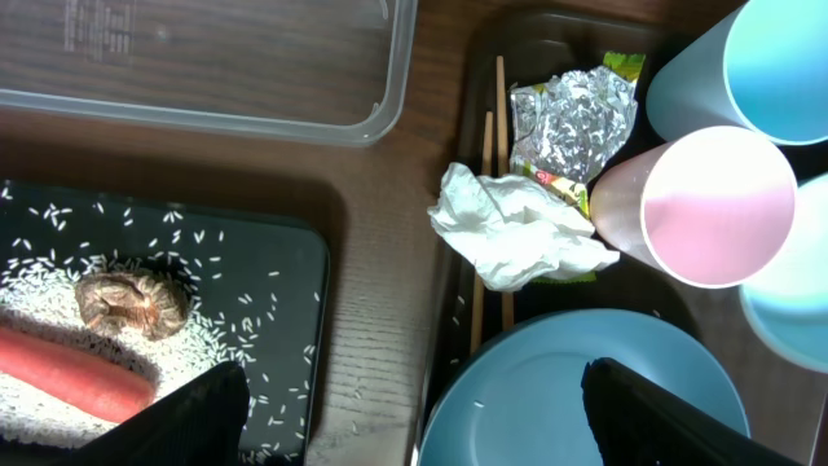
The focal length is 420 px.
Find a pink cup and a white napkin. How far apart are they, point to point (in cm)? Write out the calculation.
Pink cup: pixel (694, 205), depth ≈ 24.7 cm
White napkin: pixel (512, 228), depth ≈ 24.7 cm
Gap across the image ≈ 10.8 cm
Depth gap = 24.7 - 24.7 = 0.0 cm
Distance = √(gap across the image² + depth gap²) = √(10.8² + 0.0²) = 10.8 cm
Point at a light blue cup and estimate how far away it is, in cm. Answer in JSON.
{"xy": [745, 79], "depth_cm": 25.3}
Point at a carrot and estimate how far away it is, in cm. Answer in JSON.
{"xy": [82, 379], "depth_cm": 25.0}
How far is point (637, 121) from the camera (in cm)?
27.4
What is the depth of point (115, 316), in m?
0.257
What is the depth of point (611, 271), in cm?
28.4
